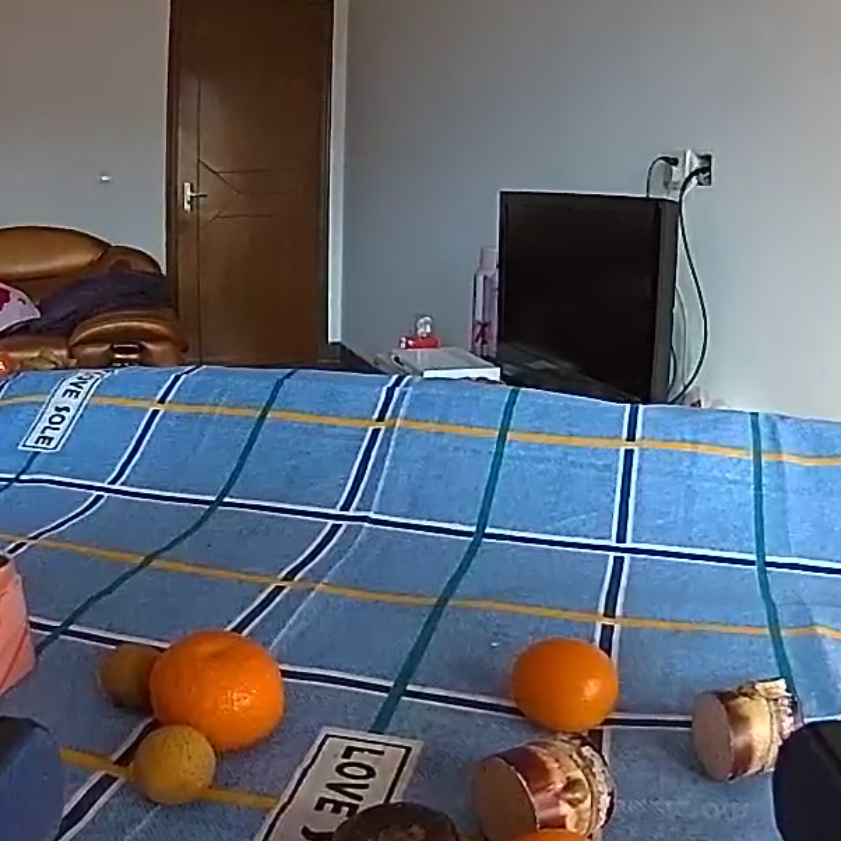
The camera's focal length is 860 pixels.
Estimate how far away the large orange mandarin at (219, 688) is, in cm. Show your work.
Actual size ≈ 4.7 cm
Opposite edges: (157, 658), (280, 718)
Size in pixels = sqrt((280 - 157)^2 + (718 - 658)^2) = 137 px
Depth = focal length * actual size / size in pixels = 860 * 4.7 / 137 = 29.5 cm
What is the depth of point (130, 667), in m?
0.301
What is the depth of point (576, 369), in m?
2.002
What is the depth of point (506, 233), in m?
2.270
